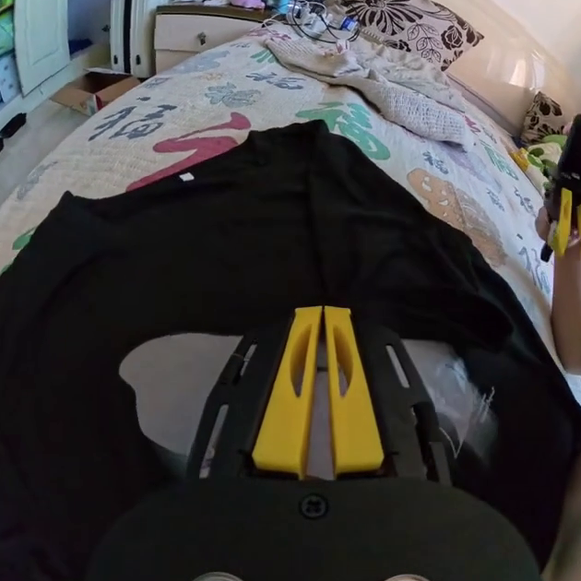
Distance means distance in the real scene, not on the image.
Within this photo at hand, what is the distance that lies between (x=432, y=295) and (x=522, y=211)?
516mm

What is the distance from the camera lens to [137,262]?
176mm

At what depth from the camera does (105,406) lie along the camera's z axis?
0.128 meters

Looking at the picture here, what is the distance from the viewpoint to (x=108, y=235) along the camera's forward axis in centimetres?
17.9

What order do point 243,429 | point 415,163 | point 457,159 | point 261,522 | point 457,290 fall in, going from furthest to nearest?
point 457,159
point 415,163
point 457,290
point 243,429
point 261,522

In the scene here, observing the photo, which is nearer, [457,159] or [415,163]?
[415,163]

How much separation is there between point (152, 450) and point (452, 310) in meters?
0.250

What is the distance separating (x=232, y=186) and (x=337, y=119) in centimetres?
22.9

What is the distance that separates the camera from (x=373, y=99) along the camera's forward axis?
0.407 meters

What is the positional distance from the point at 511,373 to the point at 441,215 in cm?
22.3

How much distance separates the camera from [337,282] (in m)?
0.199

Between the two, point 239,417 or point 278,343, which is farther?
point 278,343

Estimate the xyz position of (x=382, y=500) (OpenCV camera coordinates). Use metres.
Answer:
(0.018, 0.045, 0.042)

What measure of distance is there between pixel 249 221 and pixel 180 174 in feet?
0.298

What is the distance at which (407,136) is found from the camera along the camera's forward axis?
409 mm

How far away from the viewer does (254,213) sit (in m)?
0.217

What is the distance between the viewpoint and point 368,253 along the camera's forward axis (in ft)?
0.711

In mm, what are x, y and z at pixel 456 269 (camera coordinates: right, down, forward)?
(170, -23, 230)

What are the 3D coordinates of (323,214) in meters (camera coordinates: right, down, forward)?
(0.028, -0.068, 0.225)

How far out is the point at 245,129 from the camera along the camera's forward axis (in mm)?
289

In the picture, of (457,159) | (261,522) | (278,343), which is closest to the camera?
(261,522)

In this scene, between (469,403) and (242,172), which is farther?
(242,172)

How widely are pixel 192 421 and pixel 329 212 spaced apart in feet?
0.650
